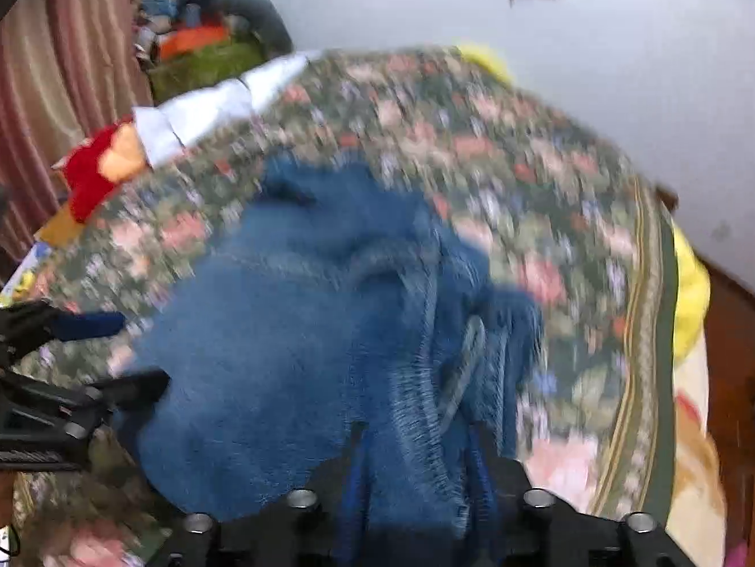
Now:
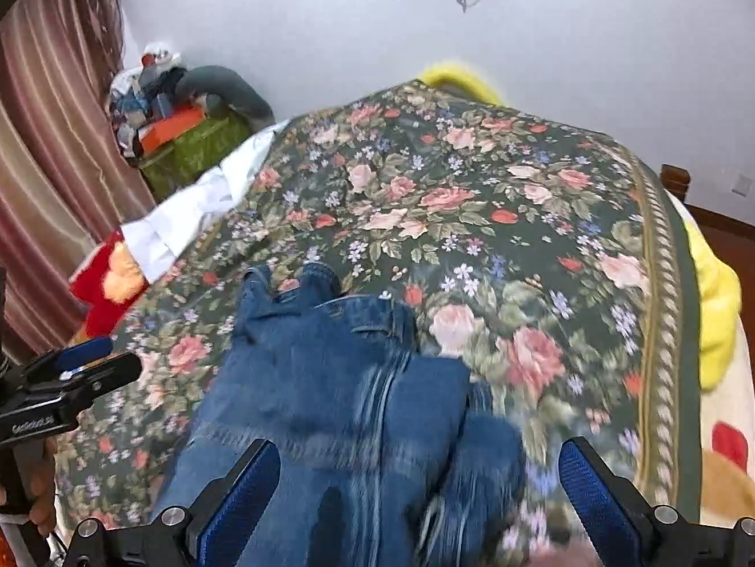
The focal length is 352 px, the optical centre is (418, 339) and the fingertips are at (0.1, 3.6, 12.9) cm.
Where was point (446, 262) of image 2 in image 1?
[473, 188]
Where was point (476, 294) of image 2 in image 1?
[496, 217]
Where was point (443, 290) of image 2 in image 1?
[468, 207]
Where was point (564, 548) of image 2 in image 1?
[564, 444]
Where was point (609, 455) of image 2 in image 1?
[601, 373]
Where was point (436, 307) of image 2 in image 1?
[460, 218]
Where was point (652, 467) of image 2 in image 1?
[637, 393]
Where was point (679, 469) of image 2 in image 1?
[658, 404]
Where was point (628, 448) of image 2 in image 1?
[618, 372]
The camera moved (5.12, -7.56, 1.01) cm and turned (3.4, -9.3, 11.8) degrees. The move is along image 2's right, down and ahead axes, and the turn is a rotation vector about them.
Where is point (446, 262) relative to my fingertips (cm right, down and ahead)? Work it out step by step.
Match in image 1: (473, 188)
Lens distortion: too large to triangulate
Estimated depth: about 31.0 cm
Right of the camera: about 2.6 cm
Down from the camera: about -6.9 cm
From the fingertips = (right, down, depth) - fingertips = (2.6, -6.9, 31.0) - (0.1, 3.6, 12.9) = (2.5, -10.5, 18.1) cm
If I closed now, would that point be between the fingertips? no
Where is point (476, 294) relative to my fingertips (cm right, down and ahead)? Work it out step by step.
Match in image 1: (496, 217)
Lens distortion: too large to triangulate
Estimated depth: about 29.7 cm
Right of the camera = (x - centre x) * depth / focal length = (476 - 418) * 29.7 / 352 = 4.9 cm
Down from the camera = (y - centre y) * depth / focal length = (294 - 339) * 29.7 / 352 = -3.8 cm
From the fingertips = (right, down, depth) - fingertips = (4.9, -3.8, 29.7) - (0.1, 3.6, 12.9) = (4.8, -7.4, 16.8) cm
If I closed now, would that point be between the fingertips? no
